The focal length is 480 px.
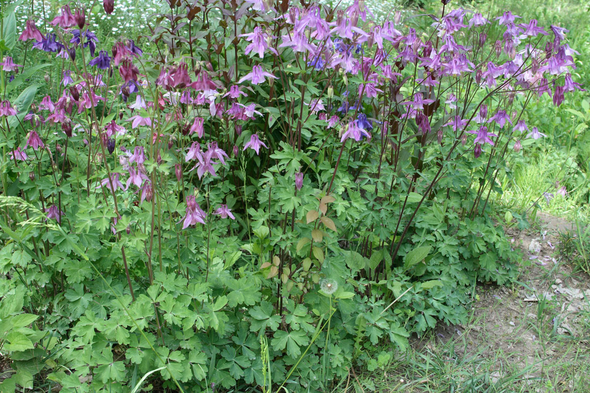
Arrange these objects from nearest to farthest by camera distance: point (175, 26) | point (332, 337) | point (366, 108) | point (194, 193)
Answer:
point (194, 193), point (332, 337), point (175, 26), point (366, 108)

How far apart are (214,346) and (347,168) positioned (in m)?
1.31

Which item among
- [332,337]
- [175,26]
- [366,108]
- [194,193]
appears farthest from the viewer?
[366,108]

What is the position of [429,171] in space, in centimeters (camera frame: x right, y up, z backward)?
(86, 16, -305)

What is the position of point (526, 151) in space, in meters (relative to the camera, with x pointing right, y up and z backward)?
(2.22, 0.43, -4.60)

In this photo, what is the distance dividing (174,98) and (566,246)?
273cm

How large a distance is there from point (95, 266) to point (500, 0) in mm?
7666

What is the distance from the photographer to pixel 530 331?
8.90 feet

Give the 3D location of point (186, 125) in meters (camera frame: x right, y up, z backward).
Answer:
(-0.48, 0.31, -2.11)

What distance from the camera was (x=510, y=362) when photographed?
2.49 metres

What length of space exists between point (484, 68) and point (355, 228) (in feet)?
3.79

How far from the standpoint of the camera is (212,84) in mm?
1538

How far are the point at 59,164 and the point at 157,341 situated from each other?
2055mm

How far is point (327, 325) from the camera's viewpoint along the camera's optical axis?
92.7 inches

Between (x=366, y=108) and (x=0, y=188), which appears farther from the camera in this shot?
(x=366, y=108)

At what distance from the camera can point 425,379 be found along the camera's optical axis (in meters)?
2.32

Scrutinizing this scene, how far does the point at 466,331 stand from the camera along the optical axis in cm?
267

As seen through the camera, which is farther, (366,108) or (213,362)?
(366,108)

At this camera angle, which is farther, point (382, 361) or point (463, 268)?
point (463, 268)

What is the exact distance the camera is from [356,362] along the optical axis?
2393mm

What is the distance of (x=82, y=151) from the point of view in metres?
2.72

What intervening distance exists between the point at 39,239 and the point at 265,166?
4.48ft

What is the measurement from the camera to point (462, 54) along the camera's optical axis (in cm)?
251
